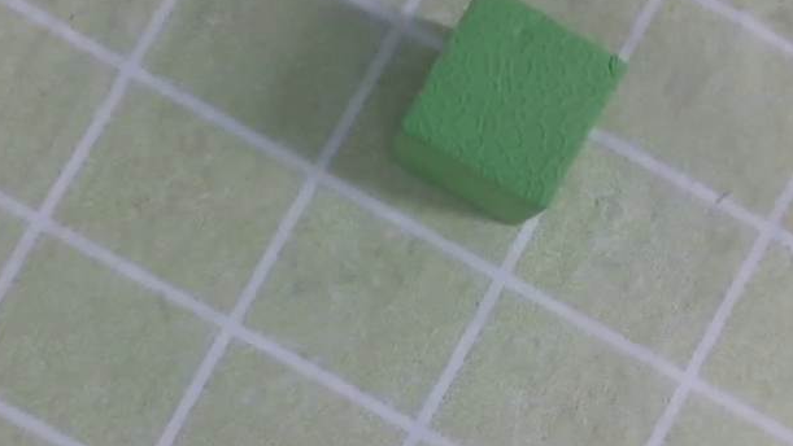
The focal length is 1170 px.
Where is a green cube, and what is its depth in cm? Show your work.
Position in the image: (522, 81)
Edges: (456, 196), (555, 23)
Size in the image = √((555 - 456)² + (196 - 23)²) = 199 px
Actual size ≈ 4.2 cm
Distance from the camera = focal length · actual size / size in the image = 1170 · 4.2 / 199 = 24.7 cm
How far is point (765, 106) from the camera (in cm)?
27.4
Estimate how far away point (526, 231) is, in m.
0.270
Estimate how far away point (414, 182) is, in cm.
26.9
